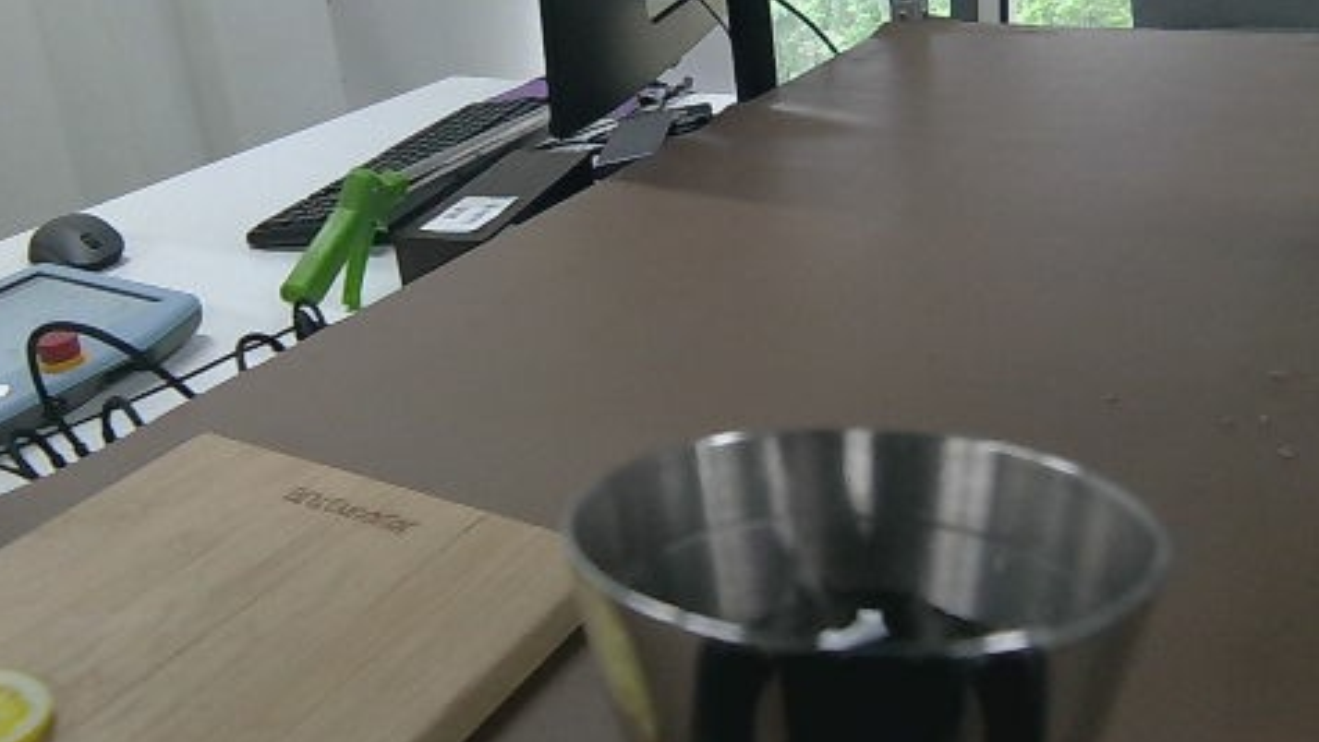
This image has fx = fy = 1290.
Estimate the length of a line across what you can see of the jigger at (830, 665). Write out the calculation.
Actual size ≈ 7.1 cm
Opposite edges: (605, 665), (1123, 665)
Size in pixels = 1123 − 605 = 518 px
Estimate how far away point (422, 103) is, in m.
1.71
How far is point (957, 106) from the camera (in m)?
1.11
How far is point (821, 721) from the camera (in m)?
0.16
